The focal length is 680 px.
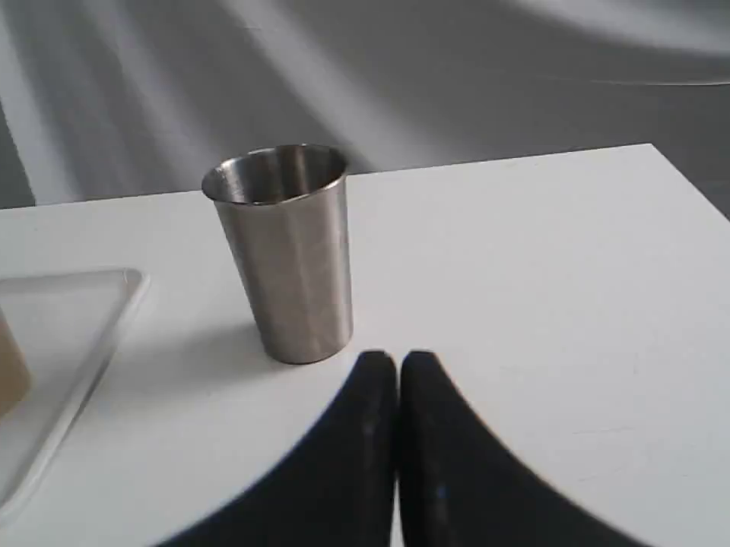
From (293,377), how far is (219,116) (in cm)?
68.0

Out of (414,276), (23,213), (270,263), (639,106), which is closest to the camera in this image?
(270,263)

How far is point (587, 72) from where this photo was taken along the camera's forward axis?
93.4 centimetres

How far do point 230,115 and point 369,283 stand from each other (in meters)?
0.586

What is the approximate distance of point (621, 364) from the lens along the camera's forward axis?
1.383ft

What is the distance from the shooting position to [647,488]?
1.105 feet

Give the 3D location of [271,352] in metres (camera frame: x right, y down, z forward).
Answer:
(-0.060, 0.052, 0.447)

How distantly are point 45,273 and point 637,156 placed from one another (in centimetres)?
58.7

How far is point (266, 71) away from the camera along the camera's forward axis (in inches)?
38.48

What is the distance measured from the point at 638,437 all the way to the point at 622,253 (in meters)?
0.212

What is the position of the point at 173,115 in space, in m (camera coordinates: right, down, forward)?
(-0.284, -0.236, 1.022)

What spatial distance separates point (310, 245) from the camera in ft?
1.331

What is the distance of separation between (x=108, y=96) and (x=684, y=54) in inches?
32.33

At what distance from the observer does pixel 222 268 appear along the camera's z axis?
56.0 cm

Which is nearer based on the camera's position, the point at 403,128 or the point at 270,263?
the point at 270,263

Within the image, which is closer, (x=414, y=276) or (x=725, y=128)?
(x=414, y=276)

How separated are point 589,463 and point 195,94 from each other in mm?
829

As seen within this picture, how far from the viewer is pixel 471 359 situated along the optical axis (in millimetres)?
433

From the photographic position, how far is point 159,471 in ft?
1.210

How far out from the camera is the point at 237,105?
100.6cm

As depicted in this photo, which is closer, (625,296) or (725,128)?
(625,296)

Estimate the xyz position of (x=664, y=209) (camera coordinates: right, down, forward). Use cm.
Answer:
(27.1, -5.8, 60.6)

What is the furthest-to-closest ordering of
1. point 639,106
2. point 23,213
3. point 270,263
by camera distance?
point 639,106
point 23,213
point 270,263
